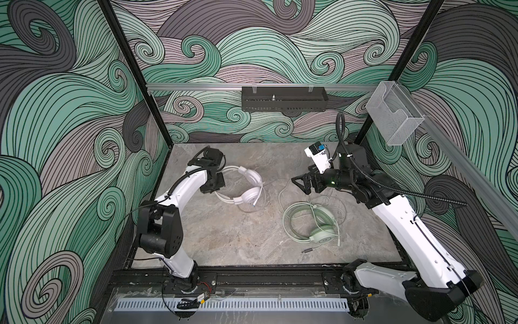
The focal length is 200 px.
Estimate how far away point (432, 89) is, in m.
0.763
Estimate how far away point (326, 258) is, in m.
0.813
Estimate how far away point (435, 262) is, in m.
0.385
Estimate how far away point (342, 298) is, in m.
0.722
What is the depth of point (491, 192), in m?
0.546
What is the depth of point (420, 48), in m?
0.822
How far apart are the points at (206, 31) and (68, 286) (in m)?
1.007
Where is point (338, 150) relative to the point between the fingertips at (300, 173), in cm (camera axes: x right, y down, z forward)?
6.1, -7.3, -17.1
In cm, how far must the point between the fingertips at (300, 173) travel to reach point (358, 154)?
23.5
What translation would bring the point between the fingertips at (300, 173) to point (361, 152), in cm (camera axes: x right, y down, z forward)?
10.4, -6.8, -20.3
